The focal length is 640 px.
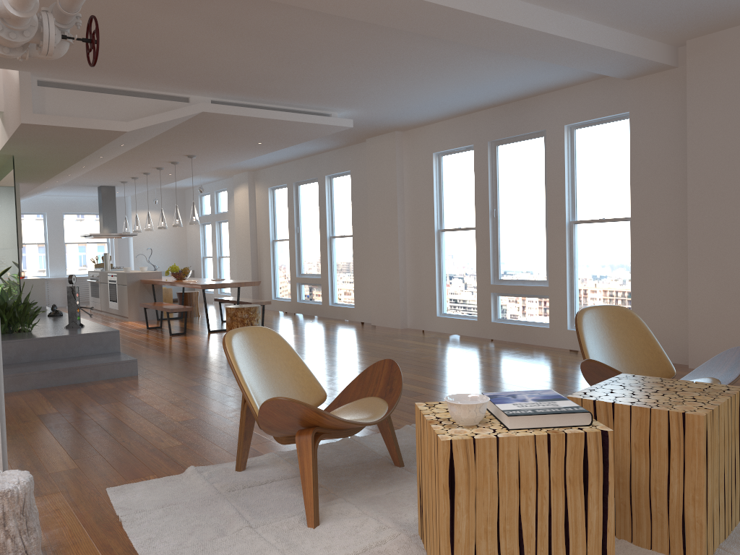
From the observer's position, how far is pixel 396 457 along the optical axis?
126 inches

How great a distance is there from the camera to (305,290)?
11354mm

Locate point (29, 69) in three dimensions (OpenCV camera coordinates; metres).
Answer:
(-2.87, -1.75, 5.39)

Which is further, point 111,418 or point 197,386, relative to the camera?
point 197,386

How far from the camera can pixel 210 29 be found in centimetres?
456

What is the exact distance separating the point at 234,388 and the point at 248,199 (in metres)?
7.84

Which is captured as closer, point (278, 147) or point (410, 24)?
point (410, 24)

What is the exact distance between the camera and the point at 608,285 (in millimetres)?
6393

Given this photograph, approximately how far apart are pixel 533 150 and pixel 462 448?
5664 mm

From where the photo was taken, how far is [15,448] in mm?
3765

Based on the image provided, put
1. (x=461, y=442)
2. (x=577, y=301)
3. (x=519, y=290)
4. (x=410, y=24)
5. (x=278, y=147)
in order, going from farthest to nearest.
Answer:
(x=278, y=147), (x=519, y=290), (x=577, y=301), (x=410, y=24), (x=461, y=442)

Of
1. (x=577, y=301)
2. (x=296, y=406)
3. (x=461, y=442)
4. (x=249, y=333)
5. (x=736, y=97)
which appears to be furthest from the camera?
(x=577, y=301)

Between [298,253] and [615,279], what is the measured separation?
6334 mm

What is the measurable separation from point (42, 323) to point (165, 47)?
3975 mm

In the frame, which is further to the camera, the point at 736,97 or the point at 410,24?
the point at 736,97

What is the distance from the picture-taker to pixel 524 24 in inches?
176

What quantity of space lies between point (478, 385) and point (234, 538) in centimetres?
298

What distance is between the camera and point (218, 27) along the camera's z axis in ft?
14.9

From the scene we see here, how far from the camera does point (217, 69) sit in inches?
218

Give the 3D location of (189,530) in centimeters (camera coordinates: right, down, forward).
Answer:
(-72, 101, 256)

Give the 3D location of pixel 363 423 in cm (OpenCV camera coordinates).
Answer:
(-3, 62, 272)

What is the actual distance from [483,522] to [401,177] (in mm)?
7144

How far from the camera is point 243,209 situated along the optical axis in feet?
42.1
